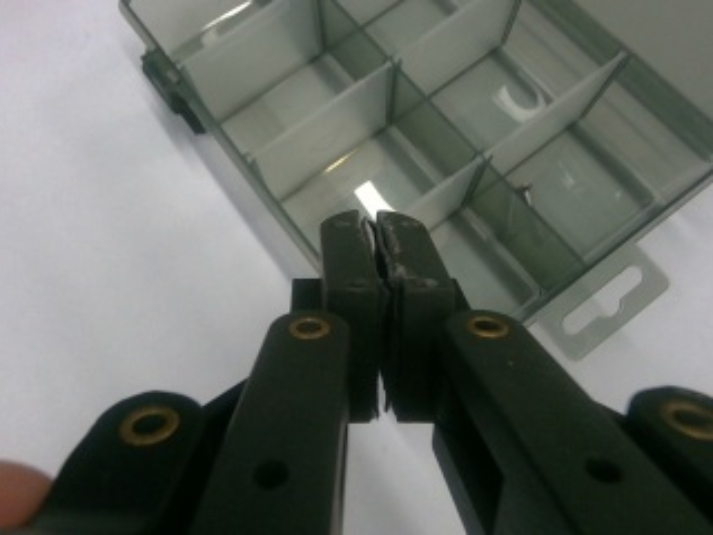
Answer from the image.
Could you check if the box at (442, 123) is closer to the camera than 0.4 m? Yes
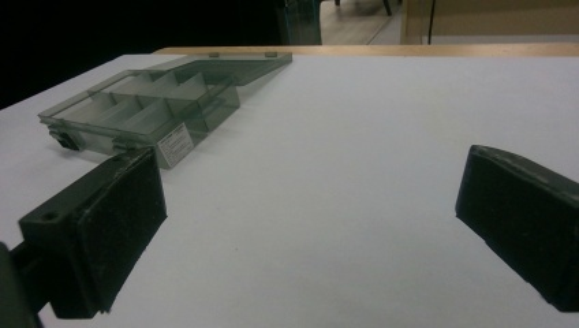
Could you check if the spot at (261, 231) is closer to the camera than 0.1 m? No
